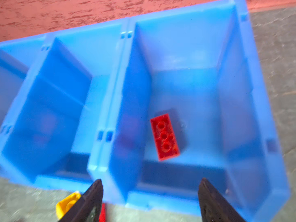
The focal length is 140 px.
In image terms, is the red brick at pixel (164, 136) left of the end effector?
No.
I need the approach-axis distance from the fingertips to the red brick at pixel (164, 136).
11.5 cm.
